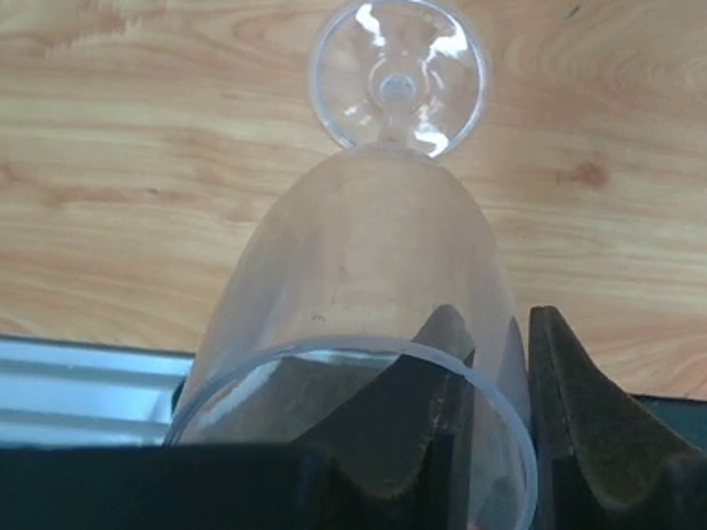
what is distance of the spot at pixel column 580, row 129 to the camera
Give it in millimeters. No need to be exact. -> 351 mm
What's the distance between the spot at pixel column 514, row 10 and the spot at pixel column 580, row 129? Give it in millimeters. No need to be exact. -> 62 mm
Out of the spot at pixel column 514, row 10 and the spot at pixel column 453, row 392, which one is the farther away? -> the spot at pixel column 514, row 10
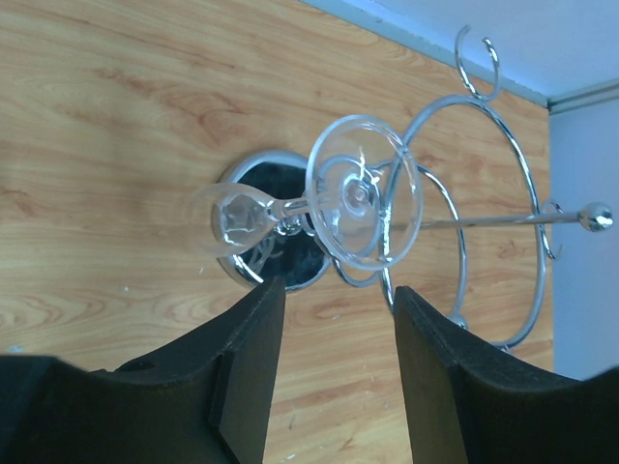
what is distance of the spot at pixel column 423, row 248 to the camera
Give it in millimeters. No need to be exact. -> 560 mm
What's the distance between the spot at pixel column 492, row 35 and the spot at pixel column 283, row 235? Give it in millimeters. No need to be exact. -> 442 mm
Out of the spot at pixel column 33, row 281 and the spot at pixel column 531, row 104, which one is the farther away? -> the spot at pixel column 531, row 104
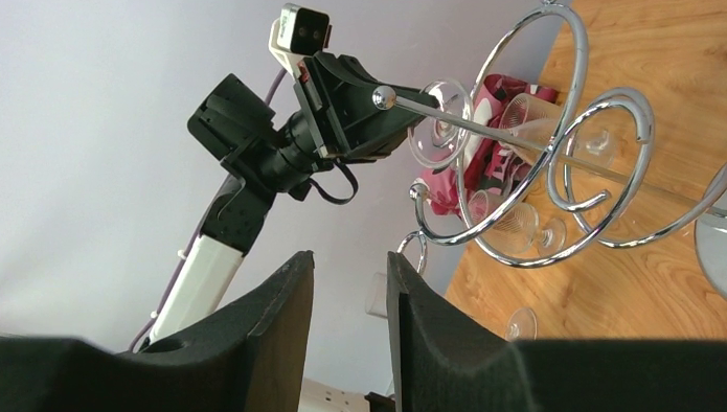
what is distance of the spot at pixel column 93, row 199 to the camera
Give it in millimeters. No need to be exact. -> 839 mm
What's the distance between the spot at pixel column 93, row 199 and the spot at pixel column 597, row 282? Give it in millimeters. No need to be exact. -> 843 mm
Out of the spot at pixel column 80, row 309 and the spot at pixel column 597, row 282, which one is the farther away? -> the spot at pixel column 80, row 309
